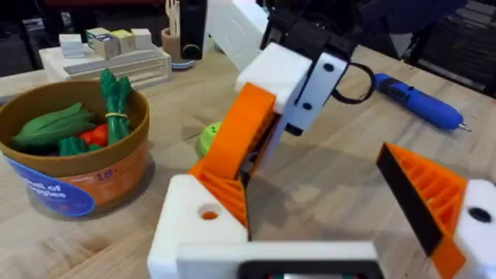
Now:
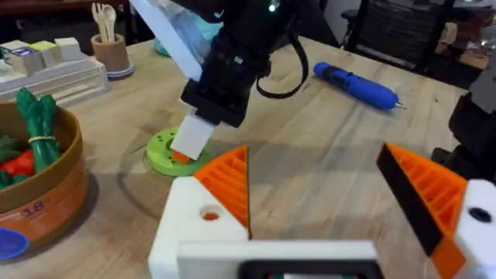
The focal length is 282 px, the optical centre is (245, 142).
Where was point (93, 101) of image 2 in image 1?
[156, 88]
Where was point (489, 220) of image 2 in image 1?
on the gripper
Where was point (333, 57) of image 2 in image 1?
[394, 70]
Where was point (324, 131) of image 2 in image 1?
[376, 143]
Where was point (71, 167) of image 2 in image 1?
[138, 144]
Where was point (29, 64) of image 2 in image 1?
[108, 49]
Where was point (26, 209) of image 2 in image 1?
[98, 174]
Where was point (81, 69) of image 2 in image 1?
[150, 58]
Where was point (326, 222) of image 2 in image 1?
[370, 235]
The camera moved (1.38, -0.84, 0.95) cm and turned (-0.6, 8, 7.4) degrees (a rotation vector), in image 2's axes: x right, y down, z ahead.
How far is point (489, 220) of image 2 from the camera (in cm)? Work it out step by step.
In image 1: it moves with the camera, so can't triangulate
Depth by eye: about 11.0 cm
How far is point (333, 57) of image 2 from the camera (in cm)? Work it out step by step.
In image 1: (394, 70)
Lens distortion: small
With the camera's turn undone = (394, 70) rotated by (0.6, -8, -7.4) degrees = (337, 56)
Parallax in x = 337 - 333 = 4 px, too small to triangulate
Depth by eye: about 82.7 cm
